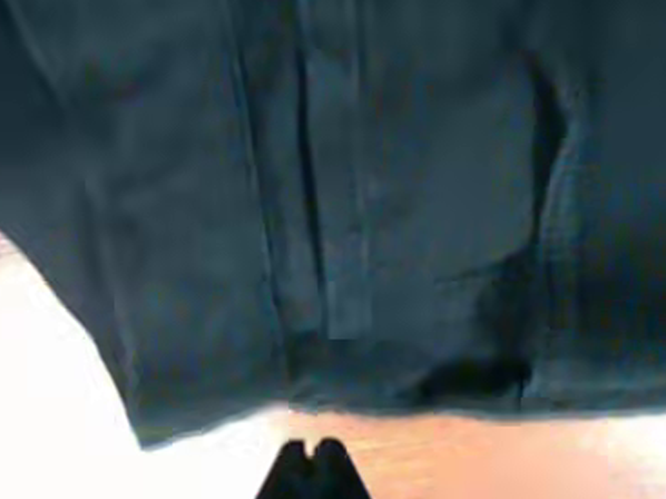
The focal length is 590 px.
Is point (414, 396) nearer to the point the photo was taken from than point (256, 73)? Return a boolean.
False
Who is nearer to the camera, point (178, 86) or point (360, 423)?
point (178, 86)
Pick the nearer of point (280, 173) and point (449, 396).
point (280, 173)
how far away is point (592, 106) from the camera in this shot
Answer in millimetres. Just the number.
140
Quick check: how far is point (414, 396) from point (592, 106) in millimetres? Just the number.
97
